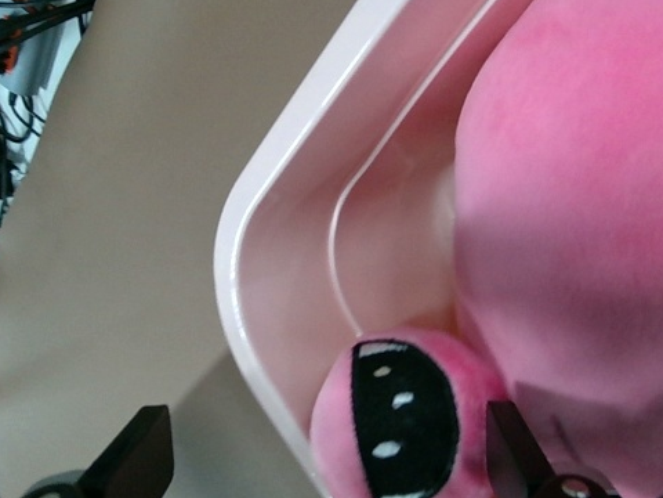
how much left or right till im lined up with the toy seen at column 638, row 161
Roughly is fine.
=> Right by 8 cm
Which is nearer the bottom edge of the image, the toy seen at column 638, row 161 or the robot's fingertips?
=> The robot's fingertips
